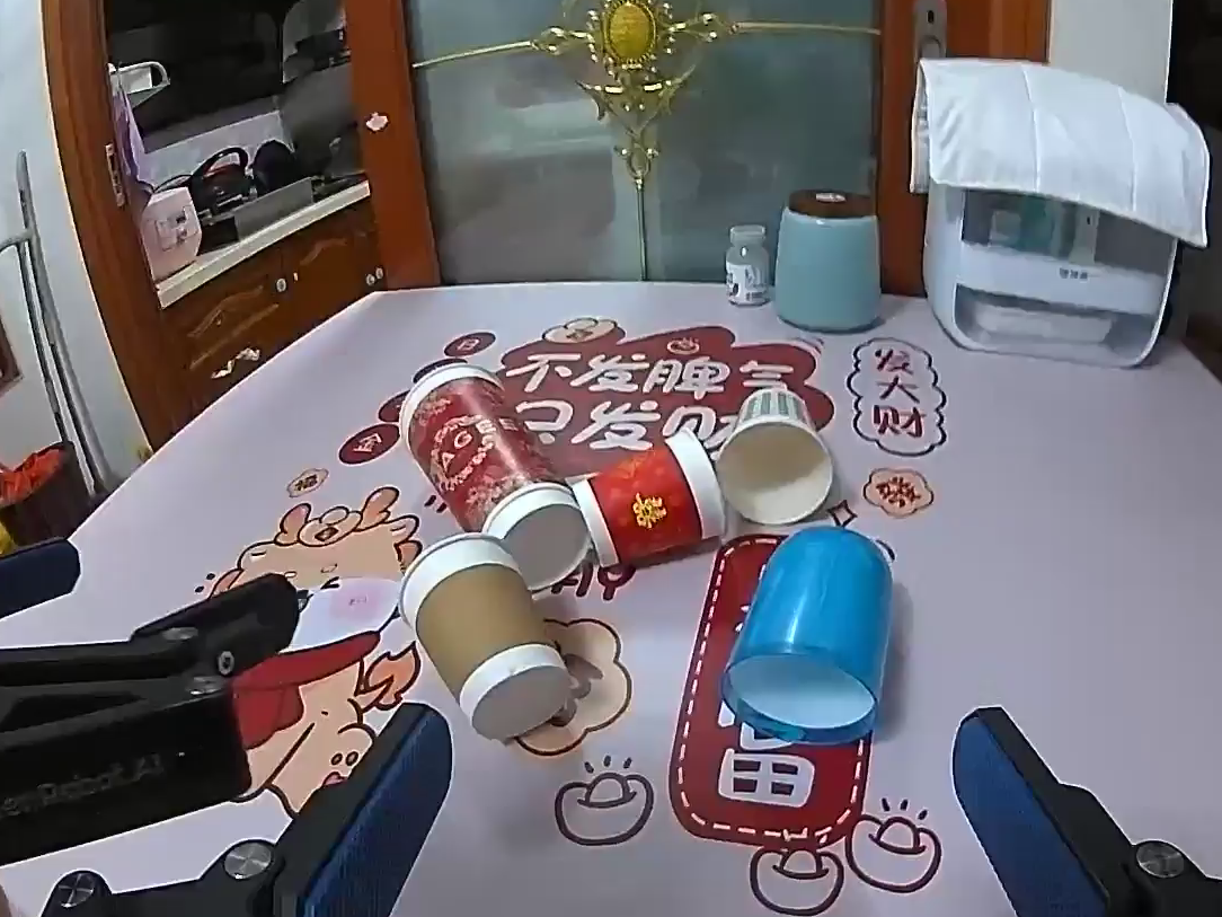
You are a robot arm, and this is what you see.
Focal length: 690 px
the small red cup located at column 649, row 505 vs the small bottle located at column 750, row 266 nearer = small red cup
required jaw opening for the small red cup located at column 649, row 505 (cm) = 7.7
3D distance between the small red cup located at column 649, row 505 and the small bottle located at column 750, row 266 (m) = 0.448
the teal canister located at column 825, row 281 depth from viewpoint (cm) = 65.6
